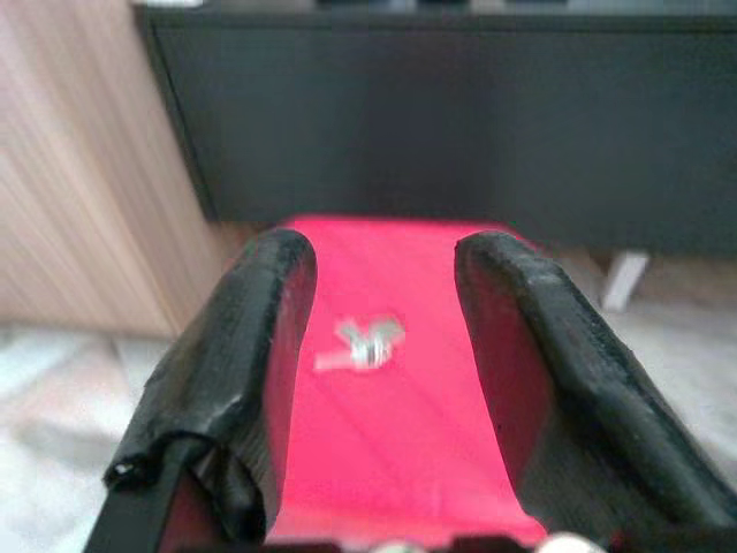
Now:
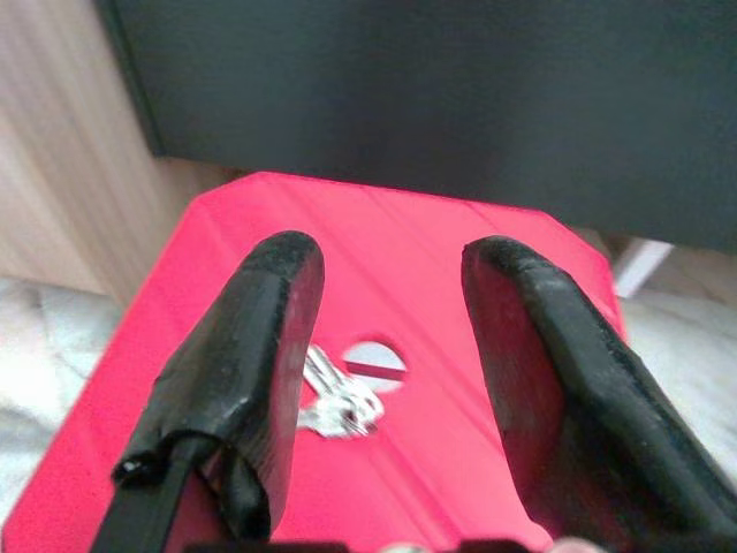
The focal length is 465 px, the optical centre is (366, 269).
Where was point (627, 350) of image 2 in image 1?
on the gripper
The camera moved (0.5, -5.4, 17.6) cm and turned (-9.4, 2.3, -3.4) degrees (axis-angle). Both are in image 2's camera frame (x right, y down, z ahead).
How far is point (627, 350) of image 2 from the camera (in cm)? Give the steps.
Same point in image 1: it moves with the camera, so can't triangulate
Depth ≈ 6.1 cm
